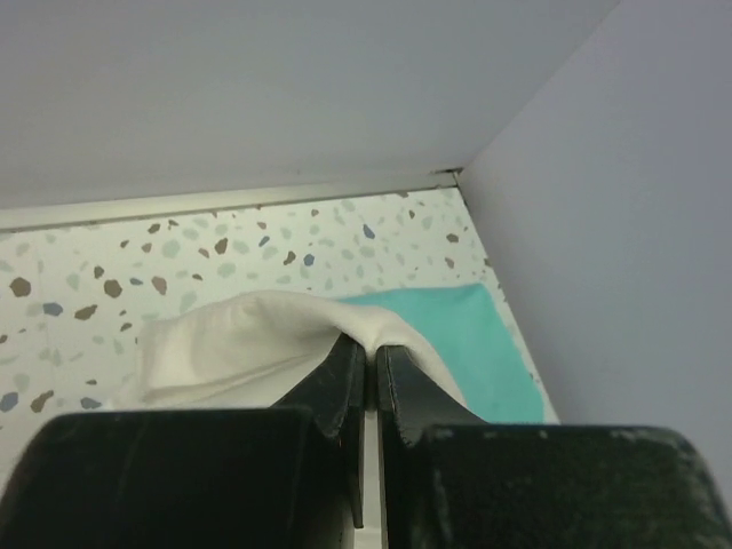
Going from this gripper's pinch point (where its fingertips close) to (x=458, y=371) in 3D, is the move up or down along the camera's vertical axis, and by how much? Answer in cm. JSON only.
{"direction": "down", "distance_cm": 8.1}

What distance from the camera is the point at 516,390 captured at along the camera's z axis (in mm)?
517

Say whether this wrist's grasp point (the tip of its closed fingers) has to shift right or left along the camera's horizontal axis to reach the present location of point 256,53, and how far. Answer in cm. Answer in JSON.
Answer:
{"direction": "left", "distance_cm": 9.5}

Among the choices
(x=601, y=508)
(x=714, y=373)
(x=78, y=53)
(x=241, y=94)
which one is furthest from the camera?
(x=714, y=373)

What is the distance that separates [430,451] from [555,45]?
1.813 feet

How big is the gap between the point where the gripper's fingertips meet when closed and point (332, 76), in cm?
33.9

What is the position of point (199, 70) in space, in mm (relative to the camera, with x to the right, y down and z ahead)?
(-142, -170, 360)

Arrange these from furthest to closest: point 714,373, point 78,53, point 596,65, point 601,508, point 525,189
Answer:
1. point 525,189
2. point 596,65
3. point 714,373
4. point 78,53
5. point 601,508

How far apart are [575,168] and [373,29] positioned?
29.1 cm

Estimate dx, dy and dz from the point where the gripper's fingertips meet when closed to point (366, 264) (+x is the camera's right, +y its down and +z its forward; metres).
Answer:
(-0.009, -0.038, 0.391)

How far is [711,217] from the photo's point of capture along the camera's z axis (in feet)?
1.35

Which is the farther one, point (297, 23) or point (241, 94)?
point (241, 94)

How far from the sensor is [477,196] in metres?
0.67

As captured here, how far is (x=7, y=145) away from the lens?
0.36 metres

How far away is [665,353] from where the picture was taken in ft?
1.54

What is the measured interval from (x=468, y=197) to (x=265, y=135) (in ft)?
1.12

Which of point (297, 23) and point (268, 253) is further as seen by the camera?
point (268, 253)

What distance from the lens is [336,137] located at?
0.50 meters

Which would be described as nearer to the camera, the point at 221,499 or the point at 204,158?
the point at 221,499

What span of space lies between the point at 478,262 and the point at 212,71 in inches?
15.65

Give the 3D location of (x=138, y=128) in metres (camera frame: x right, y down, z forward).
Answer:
(-0.209, -0.135, 0.394)

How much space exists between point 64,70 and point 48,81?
0.052ft

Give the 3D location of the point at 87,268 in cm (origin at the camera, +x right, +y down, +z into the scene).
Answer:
(-27.0, -1.3, 41.8)

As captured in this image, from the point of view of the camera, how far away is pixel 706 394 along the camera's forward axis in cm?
44.1

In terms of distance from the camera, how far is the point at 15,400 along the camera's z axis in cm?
35.9

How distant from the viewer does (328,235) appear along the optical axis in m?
0.54

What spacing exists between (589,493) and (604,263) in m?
0.54
